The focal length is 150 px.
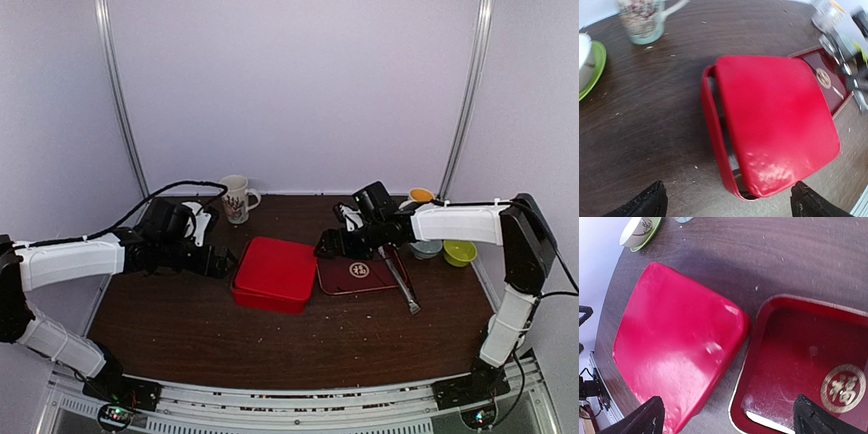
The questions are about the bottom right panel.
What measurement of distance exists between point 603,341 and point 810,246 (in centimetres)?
63.2

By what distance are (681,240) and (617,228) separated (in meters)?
0.46

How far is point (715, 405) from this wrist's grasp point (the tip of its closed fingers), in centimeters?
12.0

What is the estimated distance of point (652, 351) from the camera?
6.52 inches

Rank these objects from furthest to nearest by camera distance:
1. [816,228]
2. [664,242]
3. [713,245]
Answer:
[664,242] → [713,245] → [816,228]

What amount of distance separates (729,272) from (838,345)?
17.2 centimetres

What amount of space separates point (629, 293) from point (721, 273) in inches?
11.62

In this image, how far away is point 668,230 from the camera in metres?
0.32

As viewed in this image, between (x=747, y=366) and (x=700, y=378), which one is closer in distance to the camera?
(x=700, y=378)

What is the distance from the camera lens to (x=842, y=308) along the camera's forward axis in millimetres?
122

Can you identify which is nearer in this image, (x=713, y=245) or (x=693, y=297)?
(x=693, y=297)

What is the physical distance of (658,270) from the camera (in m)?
0.18

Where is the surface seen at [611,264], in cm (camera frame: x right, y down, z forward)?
(-47.0, -24.7, 47.3)

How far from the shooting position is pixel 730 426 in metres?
0.18

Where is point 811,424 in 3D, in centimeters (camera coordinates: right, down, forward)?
(4.9, 5.7, 6.5)

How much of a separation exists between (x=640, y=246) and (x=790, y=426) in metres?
0.51

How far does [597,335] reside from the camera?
1.567ft

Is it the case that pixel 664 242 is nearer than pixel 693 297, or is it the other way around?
pixel 693 297

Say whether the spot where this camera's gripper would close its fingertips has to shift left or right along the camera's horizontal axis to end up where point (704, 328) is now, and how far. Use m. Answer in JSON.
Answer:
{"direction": "left", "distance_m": 0.021}

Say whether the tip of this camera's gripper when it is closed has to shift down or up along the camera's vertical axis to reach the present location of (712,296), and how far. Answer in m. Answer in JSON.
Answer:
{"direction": "up", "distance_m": 0.081}

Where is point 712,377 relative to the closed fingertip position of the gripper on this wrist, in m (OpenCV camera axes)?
(-0.014, -0.006, 0.041)

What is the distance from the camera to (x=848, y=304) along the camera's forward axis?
0.443 ft

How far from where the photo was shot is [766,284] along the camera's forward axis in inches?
7.34

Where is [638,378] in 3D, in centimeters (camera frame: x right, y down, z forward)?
(-11.7, 7.3, 17.5)

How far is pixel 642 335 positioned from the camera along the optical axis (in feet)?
0.58

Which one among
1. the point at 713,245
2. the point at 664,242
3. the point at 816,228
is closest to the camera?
the point at 816,228

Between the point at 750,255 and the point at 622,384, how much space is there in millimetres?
424
